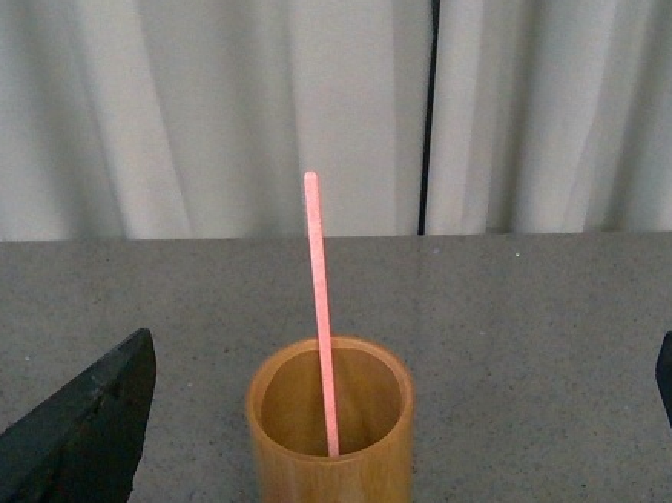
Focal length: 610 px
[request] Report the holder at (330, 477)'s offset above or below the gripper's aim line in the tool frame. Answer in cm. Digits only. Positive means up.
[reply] -16.0
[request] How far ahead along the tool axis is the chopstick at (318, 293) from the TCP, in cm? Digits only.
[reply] 17.2
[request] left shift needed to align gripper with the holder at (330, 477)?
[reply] yes
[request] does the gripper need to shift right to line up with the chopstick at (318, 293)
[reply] no
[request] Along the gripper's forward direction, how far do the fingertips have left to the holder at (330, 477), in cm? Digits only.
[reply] 9.3
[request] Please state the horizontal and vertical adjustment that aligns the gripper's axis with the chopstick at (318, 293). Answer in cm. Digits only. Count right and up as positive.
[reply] (-2.2, -12.2)
